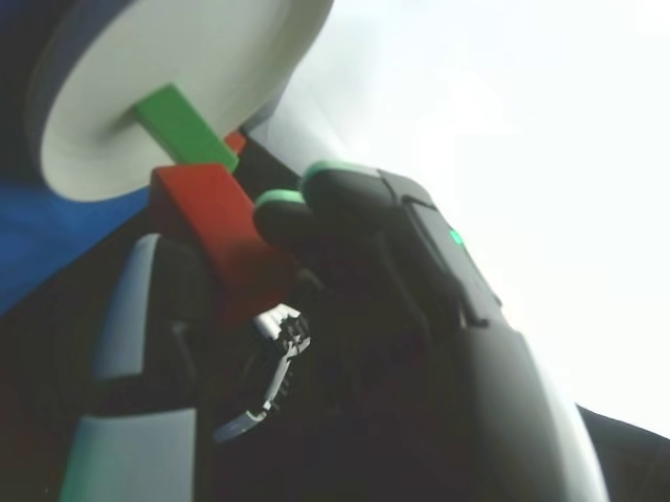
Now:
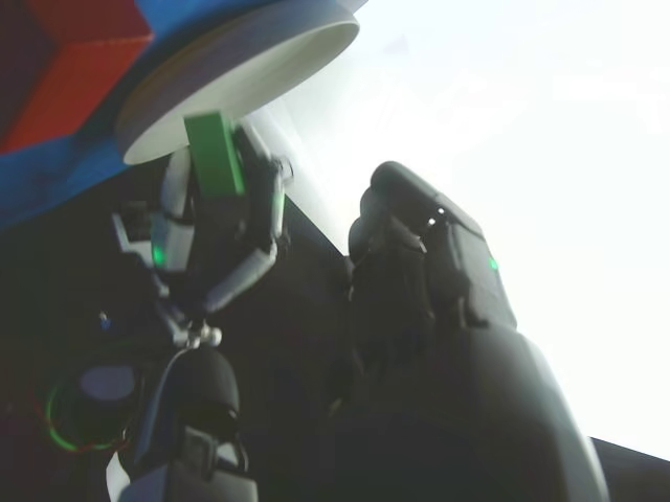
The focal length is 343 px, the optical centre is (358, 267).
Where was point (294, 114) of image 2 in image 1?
[324, 107]
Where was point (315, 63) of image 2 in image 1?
[306, 29]
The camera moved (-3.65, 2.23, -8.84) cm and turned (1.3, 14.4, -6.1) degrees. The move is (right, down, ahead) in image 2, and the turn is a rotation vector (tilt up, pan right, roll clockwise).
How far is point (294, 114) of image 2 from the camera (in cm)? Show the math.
Same point in image 1: (324, 107)
Lens distortion: small
Without the rotation = (324, 107) rotated by (-1.3, -14.4, 6.1) degrees = (252, 101)
Parallax in x = 252 − 294 = -42 px
Pixels from centre = 252 − 358 = -106 px
Depth = (focal length × move right − pixels from centre × move ahead) / parallax = (343 × (-3.65) − (-106) × (-8.84)) / (-42) = (-1251.95 − 937.04) / (-42) = -2188.99 / (-42) = 52.1 cm
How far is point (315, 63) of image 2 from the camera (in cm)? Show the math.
Same point in image 1: (306, 29)
Lens distortion: small
Without the rotation = (306, 29) rotated by (-1.3, -14.4, 6.1) degrees = (242, 17)
Parallax in x = 242 − 315 = -73 px
Pixels from centre = 242 − 358 = -116 px
Depth = (focal length × move right − pixels from centre × move ahead) / parallax = (343 × (-3.65) − (-116) × (-8.84)) / (-73) = (-1251.95 − 1025.44) / (-73) = -2277.39 / (-73) = 31.2 cm
